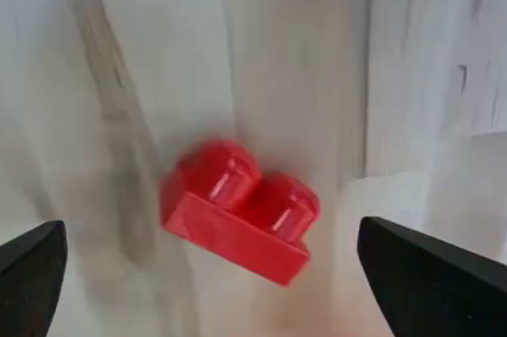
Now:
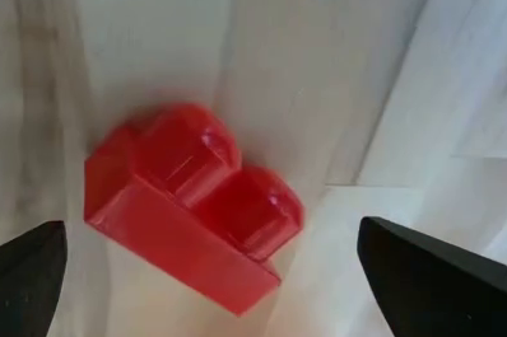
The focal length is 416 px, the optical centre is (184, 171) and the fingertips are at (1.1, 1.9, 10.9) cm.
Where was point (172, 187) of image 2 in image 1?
[215, 198]
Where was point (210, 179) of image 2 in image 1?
[240, 189]
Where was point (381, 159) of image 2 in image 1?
[379, 153]
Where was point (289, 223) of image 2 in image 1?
[308, 212]
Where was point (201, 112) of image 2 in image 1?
[227, 144]
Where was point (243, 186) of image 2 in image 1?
[266, 188]
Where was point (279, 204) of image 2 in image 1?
[297, 199]
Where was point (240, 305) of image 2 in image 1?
[283, 278]
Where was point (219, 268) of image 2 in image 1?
[262, 252]
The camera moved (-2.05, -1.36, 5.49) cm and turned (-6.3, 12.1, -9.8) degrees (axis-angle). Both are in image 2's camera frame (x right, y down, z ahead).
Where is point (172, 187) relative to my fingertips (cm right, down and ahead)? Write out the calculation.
Same point in image 1: (215, 198)
Lens distortion: small
Without the rotation = (215, 198) rotated by (6.3, -12.1, 9.8) degrees = (126, 150)
Shift in x = 126 - 172 = -46 px
Pixels from centre = 126 - 184 = -58 px
Depth = (focal length * move right - pixels from centre * move ahead) / shift = (416 * (-2.05) - (-58) * 5.49) / (-46) = (-852.8 - (-318.42)) / (-46) = -534.38 / (-46) = 11.6 cm
Right of the camera = (x - centre x) * depth / focal length = (172 - 184) * 11.6 / 416 = -0.3 cm
Down from the camera = (y - centre y) * depth / focal length = (187 - 171) * 11.6 / 416 = 0.4 cm
Offset = (right, down, depth) - fingertips = (-0.3, 0.4, 11.6) - (1.1, 1.9, 10.9) = (-1.4, -1.5, 0.7) cm
Is that point where the fingertips would close? maybe
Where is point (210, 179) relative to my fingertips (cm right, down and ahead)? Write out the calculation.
Same point in image 1: (240, 189)
Lens distortion: small
Without the rotation = (240, 189) rotated by (6.3, -12.1, 9.8) degrees = (152, 145)
Shift in x = 152 - 210 = -58 px
Pixels from centre = 152 - 184 = -32 px
Depth = (focal length * move right - pixels from centre * move ahead) / shift = (416 * (-2.05) - (-32) * 5.49) / (-58) = (-852.8 - (-175.68)) / (-58) = -677.12 / (-58) = 11.7 cm
Right of the camera = (x - centre x) * depth / focal length = (210 - 184) * 11.7 / 416 = 0.7 cm
Down from the camera = (y - centre y) * depth / focal length = (179 - 171) * 11.7 / 416 = 0.2 cm
Offset = (right, down, depth) - fingertips = (0.7, 0.2, 11.7) - (1.1, 1.9, 10.9) = (-0.4, -1.7, 0.8) cm
Is that point where the fingertips would close? maybe
